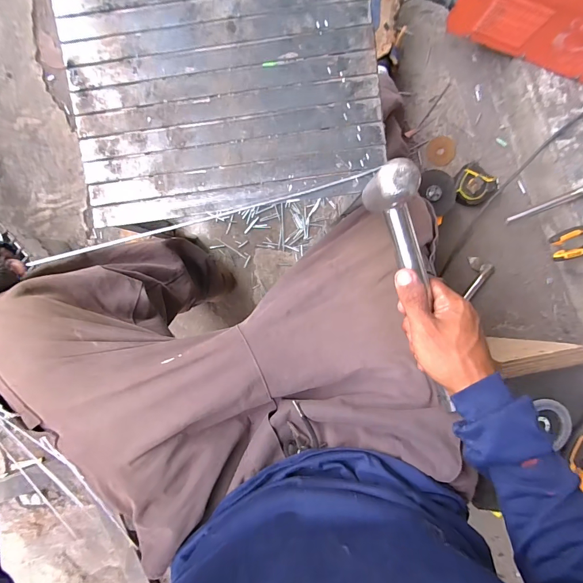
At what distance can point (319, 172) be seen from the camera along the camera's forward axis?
40.2cm

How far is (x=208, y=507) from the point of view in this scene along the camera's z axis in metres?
0.358

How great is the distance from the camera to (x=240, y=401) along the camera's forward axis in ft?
1.236

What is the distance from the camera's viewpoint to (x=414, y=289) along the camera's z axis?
0.338 m

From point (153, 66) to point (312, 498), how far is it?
0.491 m

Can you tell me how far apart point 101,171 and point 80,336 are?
0.193m

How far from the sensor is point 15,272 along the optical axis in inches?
14.10

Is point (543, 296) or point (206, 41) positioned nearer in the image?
point (206, 41)

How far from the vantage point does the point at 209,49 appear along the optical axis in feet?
1.283

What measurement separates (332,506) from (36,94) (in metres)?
0.994

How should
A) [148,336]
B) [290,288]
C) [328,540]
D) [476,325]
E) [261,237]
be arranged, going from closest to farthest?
[328,540], [476,325], [148,336], [290,288], [261,237]

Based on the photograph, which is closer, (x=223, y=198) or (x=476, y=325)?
(x=476, y=325)

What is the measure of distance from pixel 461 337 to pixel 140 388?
1.052 feet

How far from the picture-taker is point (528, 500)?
11.16 inches

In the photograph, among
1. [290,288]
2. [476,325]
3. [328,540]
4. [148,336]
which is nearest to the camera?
[328,540]

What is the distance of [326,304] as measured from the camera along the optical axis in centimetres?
42.5

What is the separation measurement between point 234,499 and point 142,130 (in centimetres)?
41.9

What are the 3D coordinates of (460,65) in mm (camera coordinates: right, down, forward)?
(363, -487, 781)

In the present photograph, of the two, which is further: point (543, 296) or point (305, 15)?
point (543, 296)

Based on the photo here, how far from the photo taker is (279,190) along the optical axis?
1.318ft

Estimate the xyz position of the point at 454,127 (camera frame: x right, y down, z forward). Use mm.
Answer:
(360, -362, 792)

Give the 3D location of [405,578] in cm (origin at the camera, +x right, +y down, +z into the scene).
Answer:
(7.7, 19.5, 22.7)

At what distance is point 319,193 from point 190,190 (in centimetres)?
15.0
